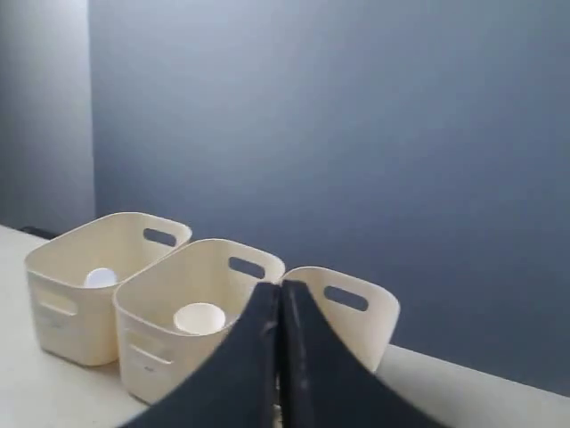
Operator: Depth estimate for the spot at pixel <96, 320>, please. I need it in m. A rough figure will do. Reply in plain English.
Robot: The spot at pixel <96, 320> lies at roughly 0.63 m from the camera.
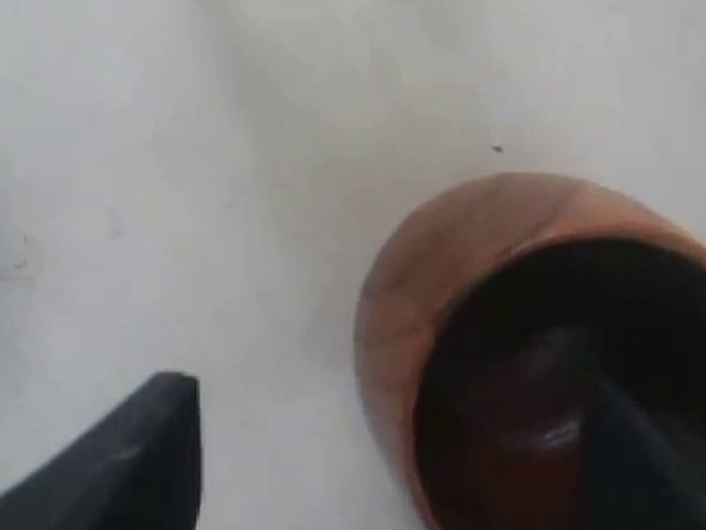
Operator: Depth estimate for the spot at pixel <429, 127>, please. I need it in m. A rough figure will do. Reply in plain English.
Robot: The spot at pixel <429, 127> lies at roughly 0.20 m from the camera.
